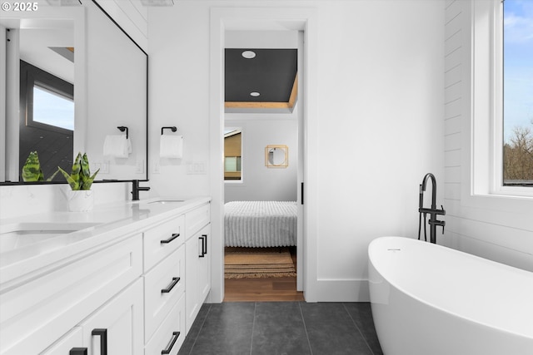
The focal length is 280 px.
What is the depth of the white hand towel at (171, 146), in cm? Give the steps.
Opposite edges: (171, 134), (171, 158)
True size: about 19.6 cm
Apparent size = 158 - 134 = 24 px
Depth = focal length * true size / apparent size = 280 * 19.6 / 24 = 228.7 cm
